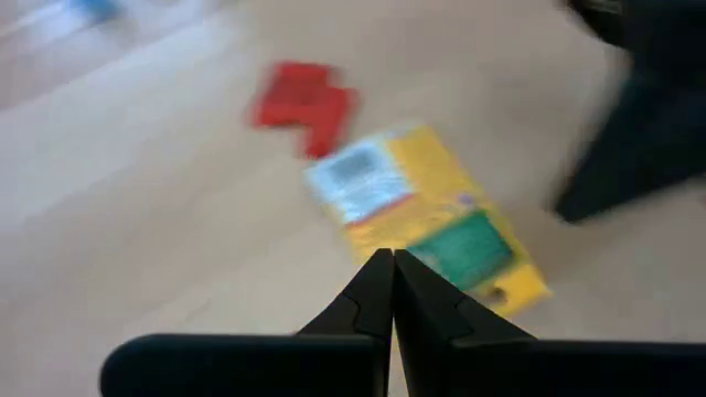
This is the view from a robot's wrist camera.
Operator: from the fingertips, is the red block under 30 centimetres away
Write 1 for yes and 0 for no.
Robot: 1
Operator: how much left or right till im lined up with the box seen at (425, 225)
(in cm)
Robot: right 2.4
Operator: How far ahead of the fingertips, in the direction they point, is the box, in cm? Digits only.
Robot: 6.6
